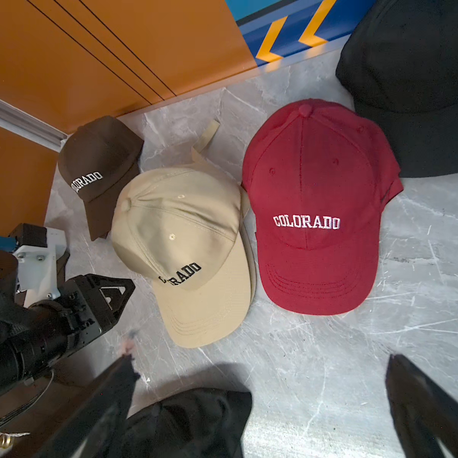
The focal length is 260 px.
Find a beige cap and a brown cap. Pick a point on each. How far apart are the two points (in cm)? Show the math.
Beige cap: at (178, 233), depth ~ 35.0 cm
Brown cap: at (99, 155), depth ~ 49.9 cm
Gap in the image plane ~ 24.3 cm
Depth gap = 49.9 - 35.0 = 14.9 cm
Total distance = sqrt(gap in the image plane**2 + depth gap**2) = sqrt(24.3**2 + 14.9**2) = 28.5 cm
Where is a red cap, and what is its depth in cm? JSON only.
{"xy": [320, 166], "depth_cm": 27.1}
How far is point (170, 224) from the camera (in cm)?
34.8
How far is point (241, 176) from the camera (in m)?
0.45
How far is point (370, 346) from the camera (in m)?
0.32
